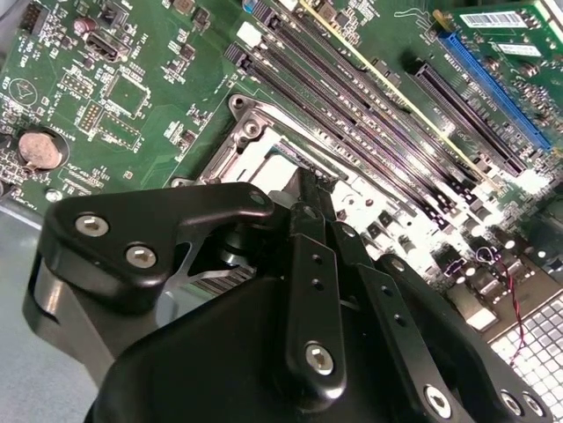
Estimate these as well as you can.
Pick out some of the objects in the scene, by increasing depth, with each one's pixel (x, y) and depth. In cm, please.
- green computer motherboard: [437, 129]; 18.6 cm
- white metal grille: [540, 364]; 19.4 cm

